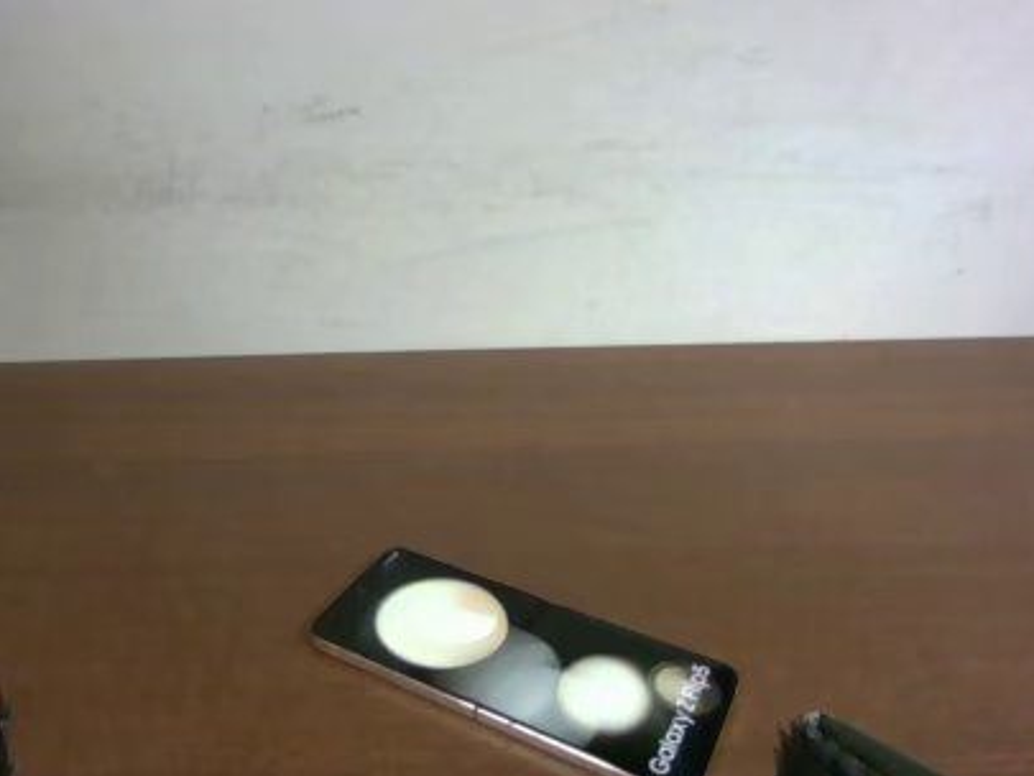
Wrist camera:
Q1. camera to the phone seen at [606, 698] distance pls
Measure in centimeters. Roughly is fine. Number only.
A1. 32

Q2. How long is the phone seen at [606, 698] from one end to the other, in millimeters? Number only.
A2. 167

